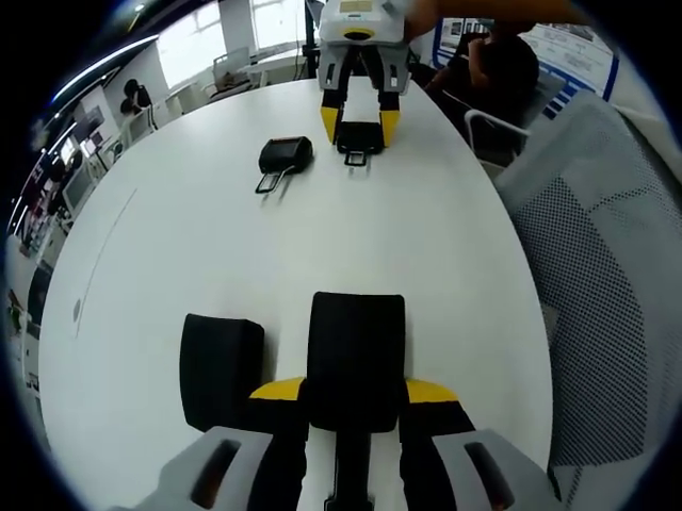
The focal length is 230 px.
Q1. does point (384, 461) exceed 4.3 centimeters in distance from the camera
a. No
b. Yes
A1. b. Yes

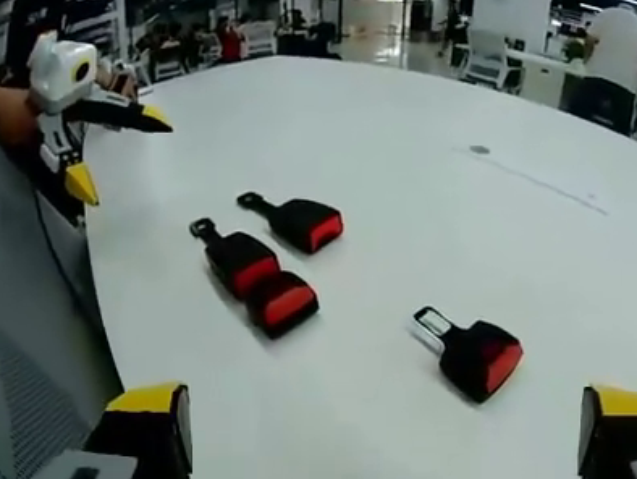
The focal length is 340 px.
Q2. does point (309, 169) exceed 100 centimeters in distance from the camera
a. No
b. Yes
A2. a. No

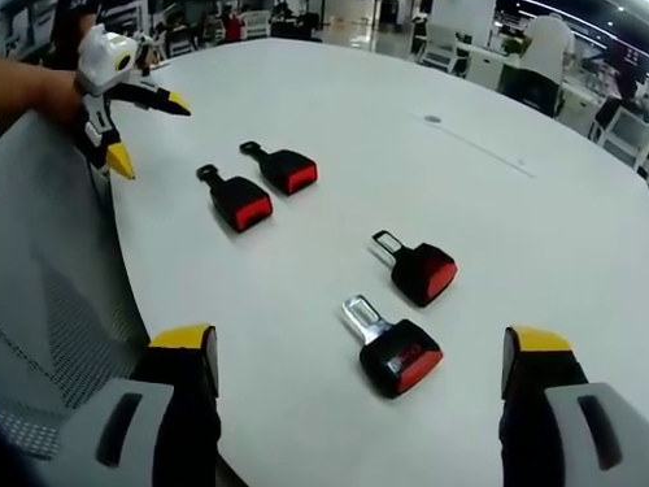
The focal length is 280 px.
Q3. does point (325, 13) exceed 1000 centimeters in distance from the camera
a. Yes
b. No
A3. b. No

